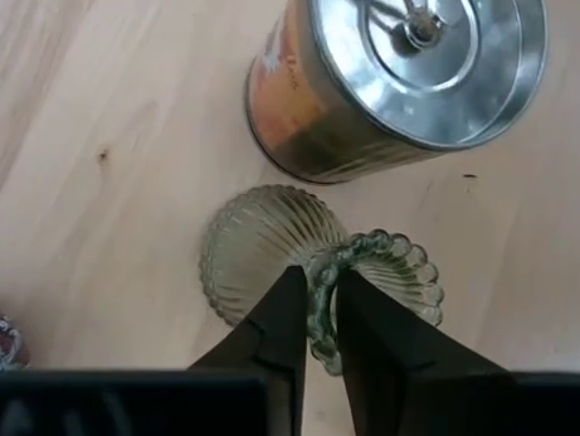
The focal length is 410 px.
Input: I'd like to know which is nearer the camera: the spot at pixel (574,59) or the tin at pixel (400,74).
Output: the tin at pixel (400,74)
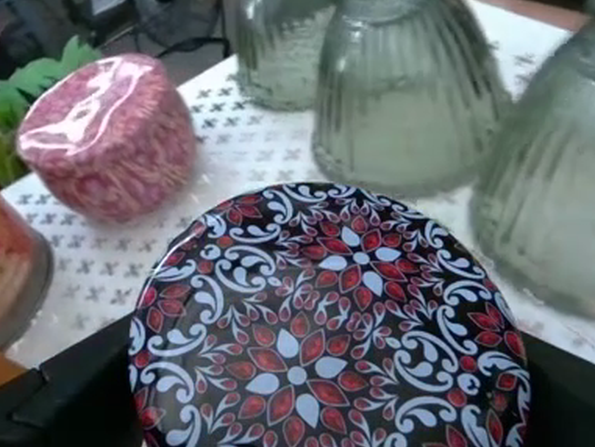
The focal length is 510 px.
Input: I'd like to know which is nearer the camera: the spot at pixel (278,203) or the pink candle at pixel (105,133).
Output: the spot at pixel (278,203)
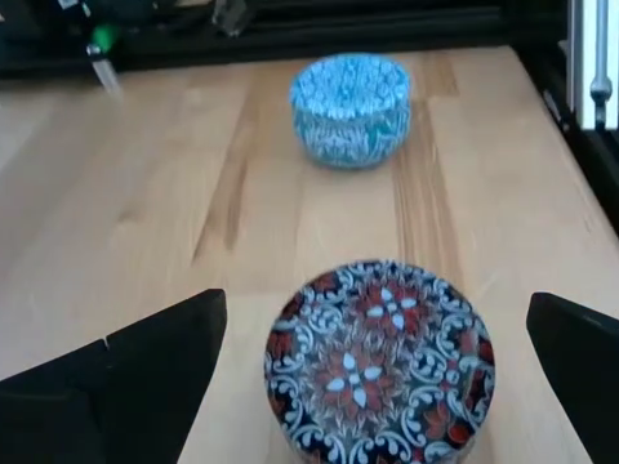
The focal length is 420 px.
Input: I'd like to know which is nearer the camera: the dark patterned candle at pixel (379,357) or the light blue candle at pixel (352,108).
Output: the dark patterned candle
